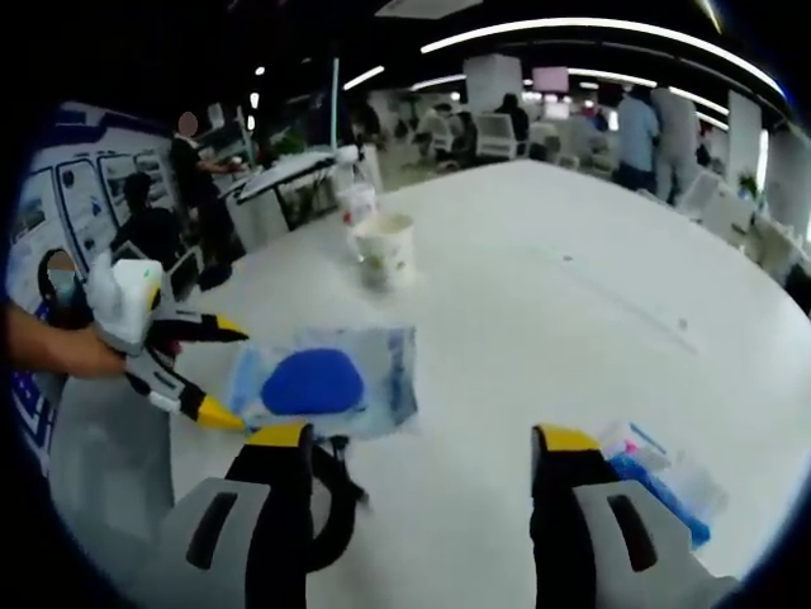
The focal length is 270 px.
Prompt: How much distance lies between the blue-white packet near (382, 354) and the cup near (382, 256), point to point? Answer in a sentence.
Response: The cup near (382, 256) lies at a distance from the blue-white packet near (382, 354) of about 11.6 centimeters.

Prompt: Need to know the nearer one: the cup near (382, 256) or the blue-white packet near (382, 354). Answer in a sentence.
Response: Of the cup near (382, 256) and the blue-white packet near (382, 354), the camera is closer to the blue-white packet.

Prompt: Judging by the image, how wide do you think the cup near (382, 256) is? Answer in a sentence.
Response: To fit around the cup near (382, 256), the fingers should spread 6.3 centimeters.

